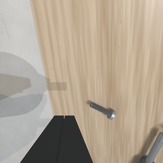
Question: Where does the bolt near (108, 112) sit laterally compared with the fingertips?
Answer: 4.4 cm right

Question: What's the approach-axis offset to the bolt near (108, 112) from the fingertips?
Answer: 4.9 cm

